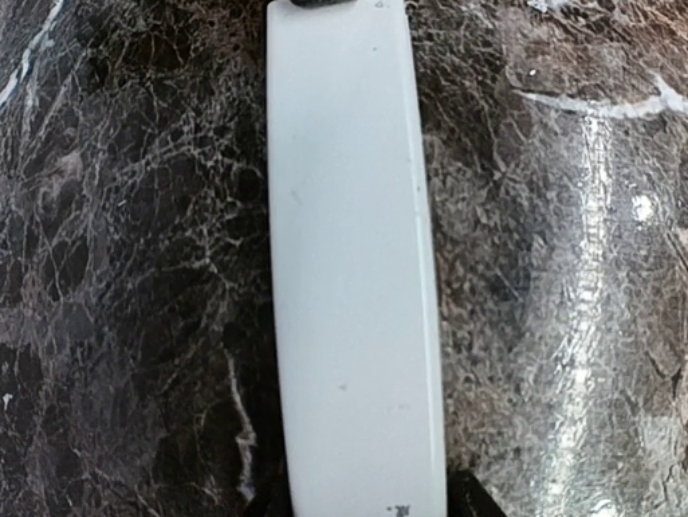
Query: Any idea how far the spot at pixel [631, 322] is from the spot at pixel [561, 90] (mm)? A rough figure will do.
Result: Just about 61 millimeters.
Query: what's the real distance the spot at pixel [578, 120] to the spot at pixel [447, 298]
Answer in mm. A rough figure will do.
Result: approx 57 millimeters
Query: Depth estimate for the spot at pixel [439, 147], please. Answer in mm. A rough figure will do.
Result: The depth is 105 millimeters.
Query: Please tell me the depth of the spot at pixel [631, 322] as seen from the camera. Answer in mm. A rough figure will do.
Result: Close to 97 millimeters.
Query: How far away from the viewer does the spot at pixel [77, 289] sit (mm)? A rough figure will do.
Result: About 110 millimeters from the camera.
